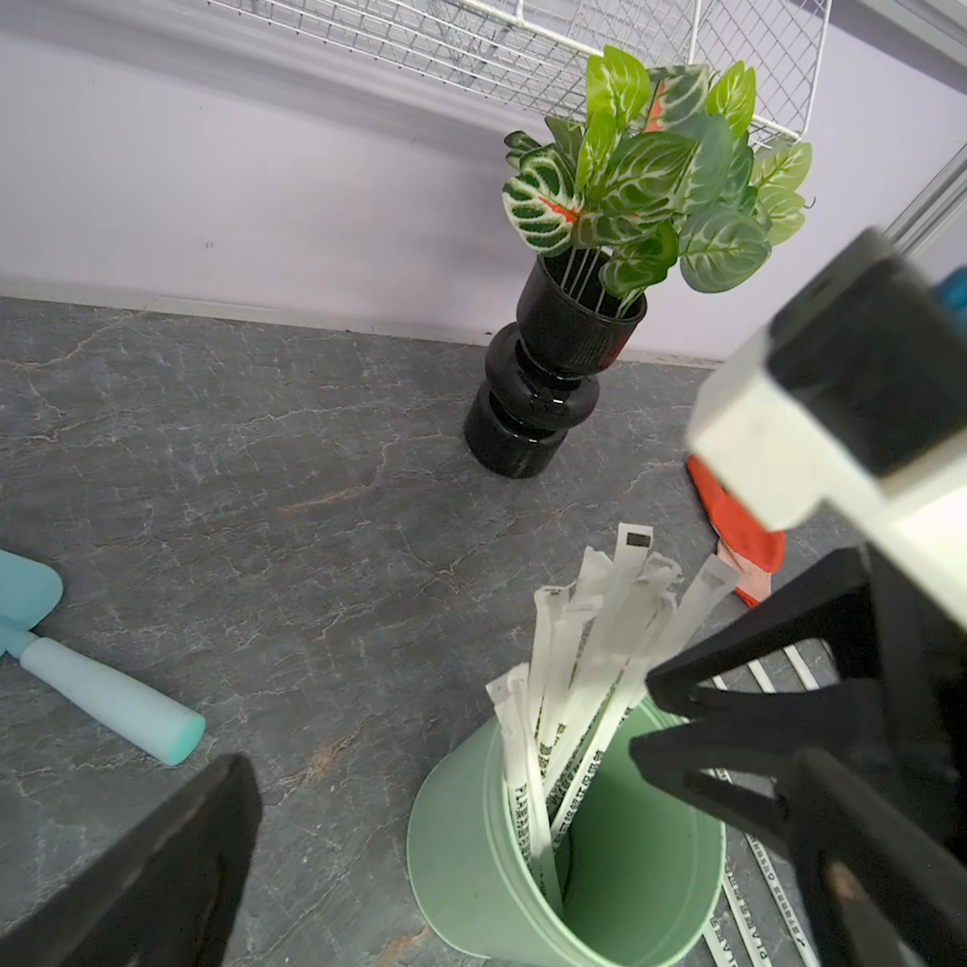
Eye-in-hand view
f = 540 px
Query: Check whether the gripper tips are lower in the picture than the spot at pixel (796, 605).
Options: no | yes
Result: yes
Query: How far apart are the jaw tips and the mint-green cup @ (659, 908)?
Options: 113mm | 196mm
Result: 196mm
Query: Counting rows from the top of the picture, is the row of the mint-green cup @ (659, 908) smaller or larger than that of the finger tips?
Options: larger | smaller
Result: larger
